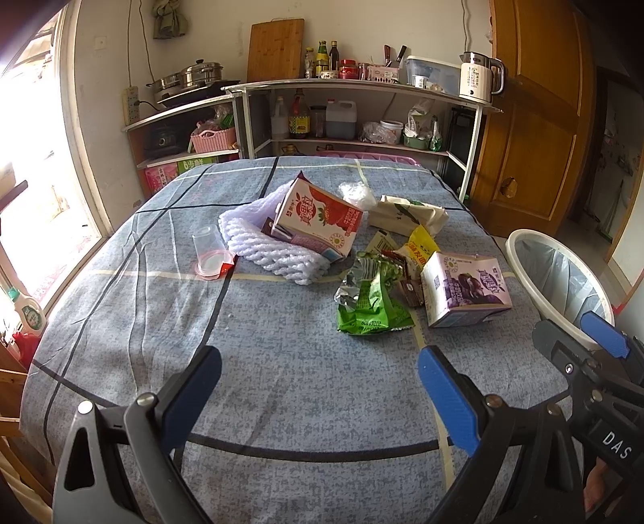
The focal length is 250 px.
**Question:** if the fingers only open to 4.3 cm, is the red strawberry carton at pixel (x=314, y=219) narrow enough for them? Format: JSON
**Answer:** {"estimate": false}

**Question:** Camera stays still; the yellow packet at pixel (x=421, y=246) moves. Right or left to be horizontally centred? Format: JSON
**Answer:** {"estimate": "left"}

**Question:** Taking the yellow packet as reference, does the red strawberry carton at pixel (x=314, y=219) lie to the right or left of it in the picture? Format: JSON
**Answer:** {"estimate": "left"}

